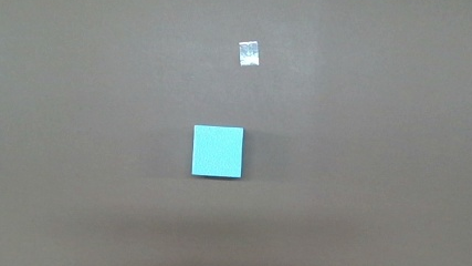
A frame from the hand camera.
the sky-blue cube near column 216, row 144 grasp width:
5.9 cm.
the sky-blue cube near column 216, row 144 depth:
52.2 cm.
